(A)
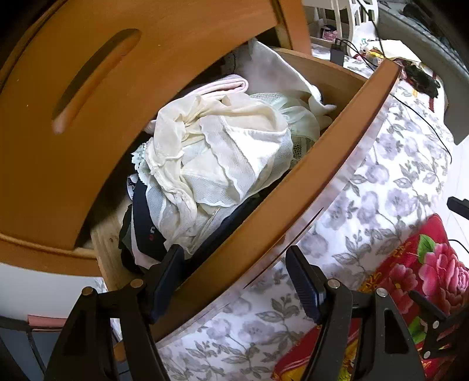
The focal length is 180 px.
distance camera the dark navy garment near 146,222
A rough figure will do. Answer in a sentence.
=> From the viewpoint of this photo, the dark navy garment near 146,222 is 0.14 m away.
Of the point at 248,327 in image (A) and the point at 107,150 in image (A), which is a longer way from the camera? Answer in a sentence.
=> Measured from the camera, the farther of the point at 248,327 in image (A) and the point at 107,150 in image (A) is the point at 248,327 in image (A).
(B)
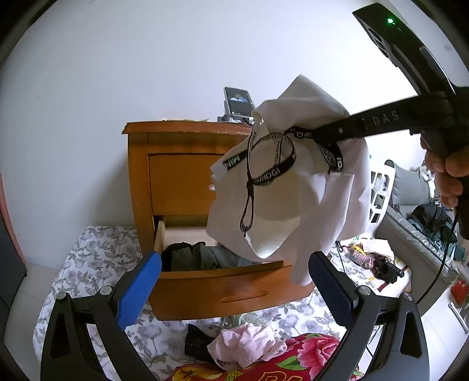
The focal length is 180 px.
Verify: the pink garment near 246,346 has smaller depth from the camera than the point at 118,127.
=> Yep.
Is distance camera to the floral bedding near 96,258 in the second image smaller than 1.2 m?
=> Yep.
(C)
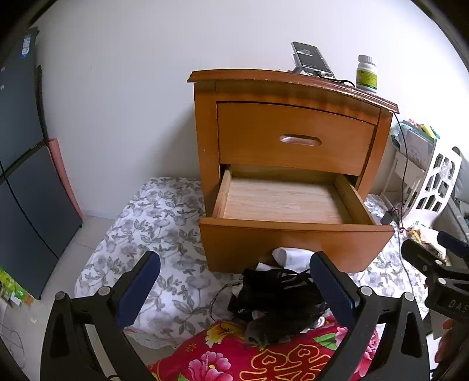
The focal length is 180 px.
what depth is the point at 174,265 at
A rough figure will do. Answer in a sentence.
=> Looking through the camera, the point at 174,265 is about 0.50 m away.
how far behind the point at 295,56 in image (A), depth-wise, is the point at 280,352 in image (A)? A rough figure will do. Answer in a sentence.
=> The front-to-back separation from the point at 295,56 in image (A) back to the point at 280,352 in image (A) is 0.11 m.
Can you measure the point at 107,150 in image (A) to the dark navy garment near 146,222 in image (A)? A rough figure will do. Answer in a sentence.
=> Going straight from the point at 107,150 in image (A) to the dark navy garment near 146,222 in image (A) covers 0.08 m.
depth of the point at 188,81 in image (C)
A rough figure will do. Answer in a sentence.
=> The point at 188,81 in image (C) is at a depth of 0.29 m.
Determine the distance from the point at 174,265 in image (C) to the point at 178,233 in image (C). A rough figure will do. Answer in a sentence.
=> From the point at 174,265 in image (C) to the point at 178,233 in image (C) it is 0.13 m.
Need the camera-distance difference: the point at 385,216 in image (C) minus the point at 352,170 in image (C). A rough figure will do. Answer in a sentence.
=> The difference in camera distance, the point at 385,216 in image (C) minus the point at 352,170 in image (C), is 0.15 m.
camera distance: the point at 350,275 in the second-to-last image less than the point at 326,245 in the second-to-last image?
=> Nope.
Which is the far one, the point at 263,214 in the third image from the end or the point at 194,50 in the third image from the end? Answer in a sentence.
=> Between the point at 194,50 in the third image from the end and the point at 263,214 in the third image from the end, the one that lies farther from the camera is the point at 194,50 in the third image from the end.
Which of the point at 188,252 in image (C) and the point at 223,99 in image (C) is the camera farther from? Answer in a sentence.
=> Of the point at 188,252 in image (C) and the point at 223,99 in image (C), the more remote from the camera is the point at 188,252 in image (C).
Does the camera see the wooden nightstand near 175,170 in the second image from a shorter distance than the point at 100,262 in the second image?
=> Yep.
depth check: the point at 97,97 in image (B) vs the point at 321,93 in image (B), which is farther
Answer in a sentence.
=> Between the point at 321,93 in image (B) and the point at 97,97 in image (B), the one that lies farther from the camera is the point at 97,97 in image (B).
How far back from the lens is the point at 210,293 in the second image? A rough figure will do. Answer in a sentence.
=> The camera sees the point at 210,293 in the second image at a depth of 0.29 m.
